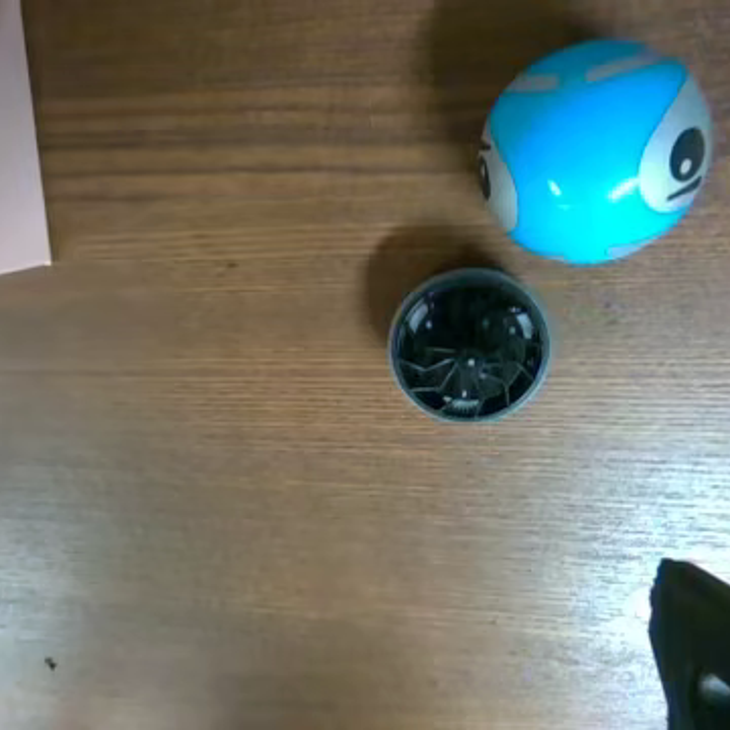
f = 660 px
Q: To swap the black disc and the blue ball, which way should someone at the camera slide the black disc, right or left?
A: Right
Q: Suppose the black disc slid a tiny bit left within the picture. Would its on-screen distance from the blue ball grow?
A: Yes
